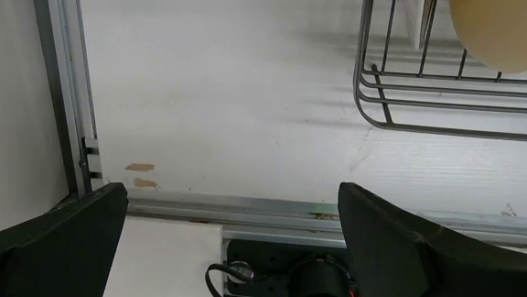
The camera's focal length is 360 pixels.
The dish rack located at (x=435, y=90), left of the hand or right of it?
Hmm, right.
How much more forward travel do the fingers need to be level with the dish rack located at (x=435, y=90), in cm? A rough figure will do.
15 cm more.
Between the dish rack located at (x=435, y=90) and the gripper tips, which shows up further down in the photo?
In the photo, the gripper tips appear further down.
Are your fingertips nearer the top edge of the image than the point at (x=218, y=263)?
Yes.
